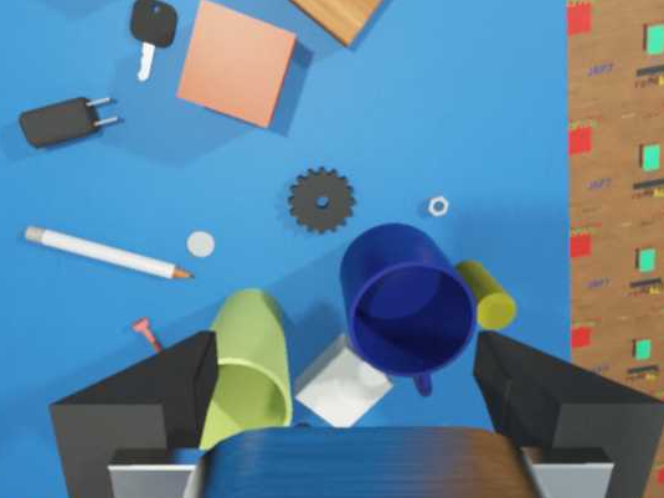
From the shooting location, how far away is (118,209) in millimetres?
350

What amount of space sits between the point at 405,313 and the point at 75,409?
301 mm

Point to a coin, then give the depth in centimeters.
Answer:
[200,244], 36.0 centimeters

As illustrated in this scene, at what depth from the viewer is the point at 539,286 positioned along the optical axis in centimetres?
38.9

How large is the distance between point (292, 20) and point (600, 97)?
41.74 inches

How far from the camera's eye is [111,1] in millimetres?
304

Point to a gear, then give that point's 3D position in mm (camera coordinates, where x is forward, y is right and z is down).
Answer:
[327,189], at (344, -3, -42)

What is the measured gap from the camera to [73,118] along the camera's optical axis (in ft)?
1.005

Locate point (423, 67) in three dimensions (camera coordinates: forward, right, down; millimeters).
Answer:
(328, 62, -122)

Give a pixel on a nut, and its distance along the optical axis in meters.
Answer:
[442,208], 0.359 meters

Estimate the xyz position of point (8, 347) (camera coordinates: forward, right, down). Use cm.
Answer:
(38.2, -25.3, 7.7)

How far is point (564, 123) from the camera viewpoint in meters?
0.346

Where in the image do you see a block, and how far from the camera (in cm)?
(236, 63), 27.1 cm

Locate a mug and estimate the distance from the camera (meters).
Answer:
[405, 303], 0.383 meters

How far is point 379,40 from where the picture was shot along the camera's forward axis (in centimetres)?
32.1

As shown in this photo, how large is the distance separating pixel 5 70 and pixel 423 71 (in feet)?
0.902

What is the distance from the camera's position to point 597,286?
51.18 inches

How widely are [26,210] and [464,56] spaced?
323mm

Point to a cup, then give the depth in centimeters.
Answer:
[246,386], 34.2 centimeters

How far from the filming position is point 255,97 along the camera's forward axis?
0.278 m
